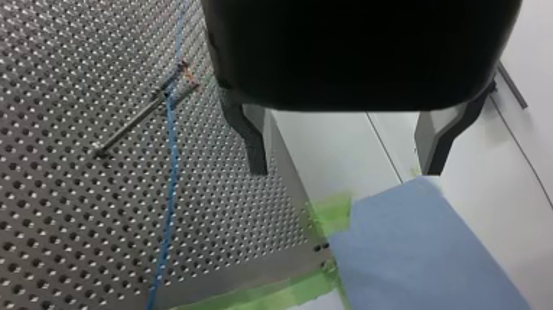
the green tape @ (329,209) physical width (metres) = 0.07
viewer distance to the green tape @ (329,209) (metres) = 0.84
